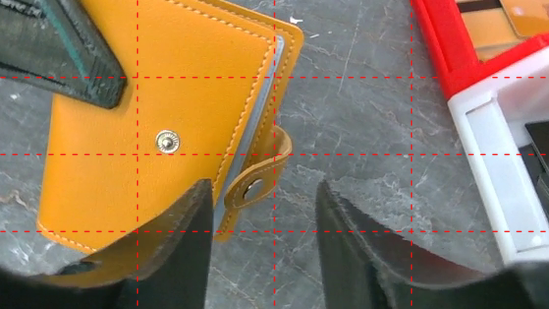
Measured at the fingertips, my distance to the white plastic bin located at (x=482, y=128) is 181mm.
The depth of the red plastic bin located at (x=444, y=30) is 303mm.
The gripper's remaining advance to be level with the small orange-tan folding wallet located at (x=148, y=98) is 26mm.
